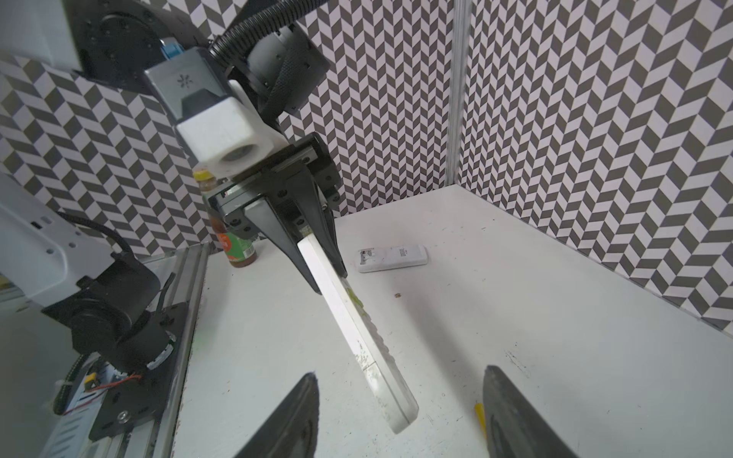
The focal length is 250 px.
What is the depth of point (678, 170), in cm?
37.6
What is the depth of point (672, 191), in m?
0.388
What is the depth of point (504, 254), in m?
0.542
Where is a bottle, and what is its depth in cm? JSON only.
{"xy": [238, 247], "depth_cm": 52.8}
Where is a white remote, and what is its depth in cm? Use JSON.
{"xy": [375, 260], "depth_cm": 52.0}
